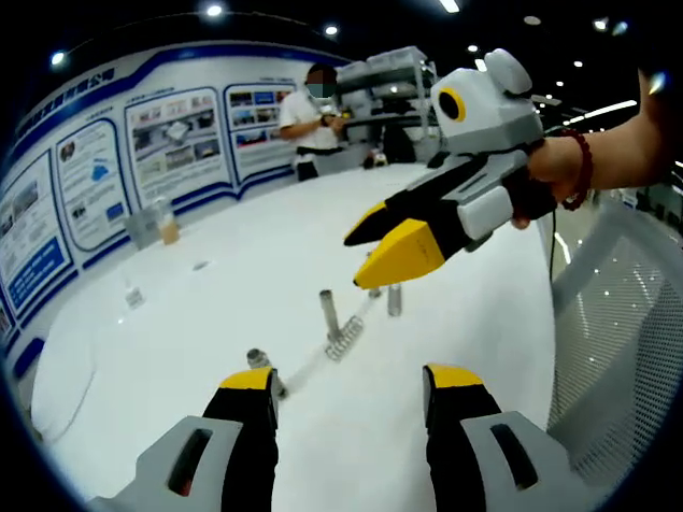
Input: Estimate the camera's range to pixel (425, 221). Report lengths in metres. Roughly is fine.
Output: about 0.12 metres
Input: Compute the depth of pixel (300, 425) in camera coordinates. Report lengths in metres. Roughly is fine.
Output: about 0.14 metres
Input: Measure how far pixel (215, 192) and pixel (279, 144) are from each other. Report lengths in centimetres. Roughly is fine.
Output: about 92 centimetres
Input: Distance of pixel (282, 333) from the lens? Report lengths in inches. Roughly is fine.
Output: about 9 inches
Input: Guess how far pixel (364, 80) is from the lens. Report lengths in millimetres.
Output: about 2151 millimetres
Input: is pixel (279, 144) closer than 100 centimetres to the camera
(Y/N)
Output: N
